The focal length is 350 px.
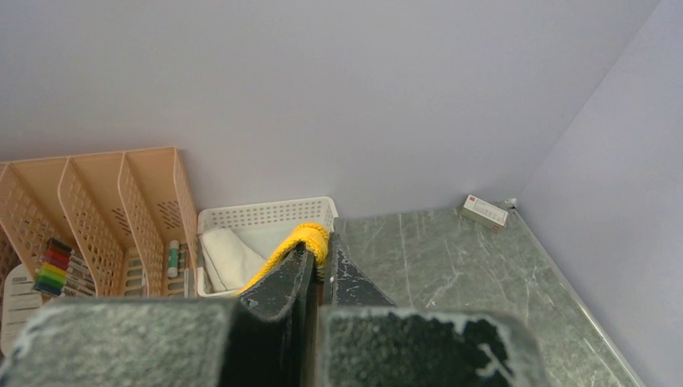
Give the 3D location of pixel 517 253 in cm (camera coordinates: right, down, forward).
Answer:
(44.7, 14.6, 87.4)

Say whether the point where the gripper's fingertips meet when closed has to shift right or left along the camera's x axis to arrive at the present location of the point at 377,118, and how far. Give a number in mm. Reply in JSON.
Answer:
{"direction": "right", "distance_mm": 78}

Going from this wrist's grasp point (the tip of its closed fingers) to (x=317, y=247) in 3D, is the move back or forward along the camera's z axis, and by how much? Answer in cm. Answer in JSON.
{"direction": "back", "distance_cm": 3.3}

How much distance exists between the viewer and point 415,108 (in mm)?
686

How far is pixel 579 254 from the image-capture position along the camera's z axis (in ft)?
2.749

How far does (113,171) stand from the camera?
0.597 m

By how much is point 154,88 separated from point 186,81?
1.99 inches

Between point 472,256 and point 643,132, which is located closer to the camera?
point 643,132

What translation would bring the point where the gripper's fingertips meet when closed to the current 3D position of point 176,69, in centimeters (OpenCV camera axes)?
(-24.2, -20.8, 37.5)

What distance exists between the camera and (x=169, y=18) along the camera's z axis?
1.542 feet

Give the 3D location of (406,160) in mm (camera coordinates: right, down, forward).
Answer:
(149, -79, 791)

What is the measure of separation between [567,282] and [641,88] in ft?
1.484

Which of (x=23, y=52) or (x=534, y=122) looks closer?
(x=23, y=52)

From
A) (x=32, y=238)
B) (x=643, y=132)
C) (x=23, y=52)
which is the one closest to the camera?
(x=23, y=52)

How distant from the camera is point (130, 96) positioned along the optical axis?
53.7 cm

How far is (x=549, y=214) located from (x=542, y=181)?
3.52 inches

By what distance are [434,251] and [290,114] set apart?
48.1 cm

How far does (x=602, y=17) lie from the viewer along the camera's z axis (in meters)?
0.628

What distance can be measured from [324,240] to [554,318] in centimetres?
84.1

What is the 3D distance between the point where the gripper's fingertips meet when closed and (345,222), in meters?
0.734

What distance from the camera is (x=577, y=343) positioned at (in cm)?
73.2

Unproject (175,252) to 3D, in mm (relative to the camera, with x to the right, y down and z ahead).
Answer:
(-356, 123, 744)

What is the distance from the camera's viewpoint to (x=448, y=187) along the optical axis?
0.903 meters

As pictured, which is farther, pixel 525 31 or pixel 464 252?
pixel 464 252

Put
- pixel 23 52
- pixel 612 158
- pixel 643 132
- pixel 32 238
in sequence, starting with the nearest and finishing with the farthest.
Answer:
pixel 23 52, pixel 32 238, pixel 643 132, pixel 612 158

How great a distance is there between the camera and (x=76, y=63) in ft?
1.590

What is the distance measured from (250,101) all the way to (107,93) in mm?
212
